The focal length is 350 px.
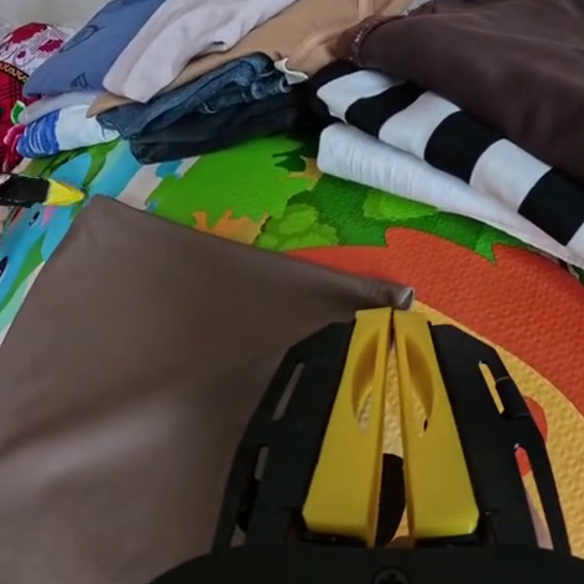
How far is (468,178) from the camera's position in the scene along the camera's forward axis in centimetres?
21.5

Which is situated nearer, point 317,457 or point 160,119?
point 317,457

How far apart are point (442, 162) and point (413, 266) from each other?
0.282ft

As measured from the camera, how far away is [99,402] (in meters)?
0.289

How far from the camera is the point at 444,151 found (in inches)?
8.61

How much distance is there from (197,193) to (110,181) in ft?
0.738

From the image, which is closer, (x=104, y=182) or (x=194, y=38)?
(x=194, y=38)

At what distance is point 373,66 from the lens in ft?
0.892

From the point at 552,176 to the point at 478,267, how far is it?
0.094 metres

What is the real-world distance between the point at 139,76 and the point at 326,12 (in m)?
0.229

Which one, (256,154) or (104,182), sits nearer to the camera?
(256,154)

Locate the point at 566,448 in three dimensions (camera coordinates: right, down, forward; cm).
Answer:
(16.6, 9.9, 15.6)

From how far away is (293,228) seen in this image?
33.4 cm

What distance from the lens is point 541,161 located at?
185 millimetres

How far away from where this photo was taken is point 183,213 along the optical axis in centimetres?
41.0

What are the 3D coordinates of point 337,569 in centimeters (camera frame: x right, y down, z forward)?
(0.5, 4.4, 4.4)

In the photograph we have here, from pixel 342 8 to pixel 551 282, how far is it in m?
0.386

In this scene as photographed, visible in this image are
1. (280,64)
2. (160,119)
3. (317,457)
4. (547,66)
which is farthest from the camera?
(160,119)

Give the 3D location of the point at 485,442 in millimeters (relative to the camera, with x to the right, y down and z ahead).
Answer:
(40, 33, 62)

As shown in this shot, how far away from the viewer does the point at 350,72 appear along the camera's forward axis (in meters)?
0.287

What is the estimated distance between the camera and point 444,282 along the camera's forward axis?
0.820 ft

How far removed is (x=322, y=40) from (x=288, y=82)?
5.9 centimetres

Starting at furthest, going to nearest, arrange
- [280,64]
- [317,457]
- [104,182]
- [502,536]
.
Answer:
[104,182] → [280,64] → [317,457] → [502,536]
